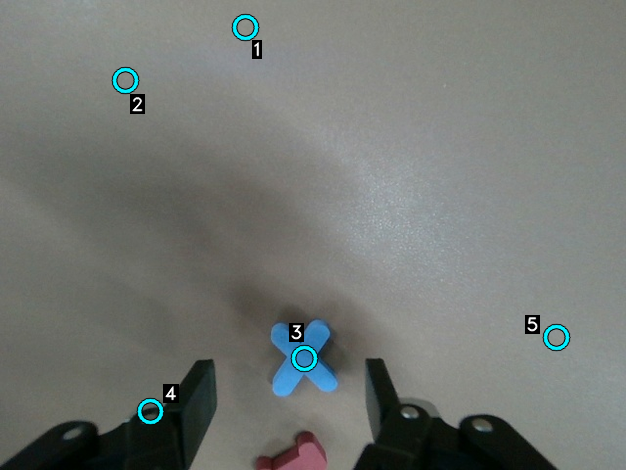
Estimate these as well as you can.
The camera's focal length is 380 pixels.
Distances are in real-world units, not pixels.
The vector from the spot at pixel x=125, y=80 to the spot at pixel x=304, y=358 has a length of one hundred thirty-six millimetres.
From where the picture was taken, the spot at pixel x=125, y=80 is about one hundred fifty-one millimetres away.
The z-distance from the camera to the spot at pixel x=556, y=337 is one hundred seventy-six millimetres.
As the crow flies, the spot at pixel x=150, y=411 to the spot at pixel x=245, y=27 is one hundred forty-three millimetres.
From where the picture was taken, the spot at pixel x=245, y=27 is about one hundred fifty-one millimetres away.
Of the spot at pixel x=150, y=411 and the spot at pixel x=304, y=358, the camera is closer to the spot at pixel x=150, y=411.
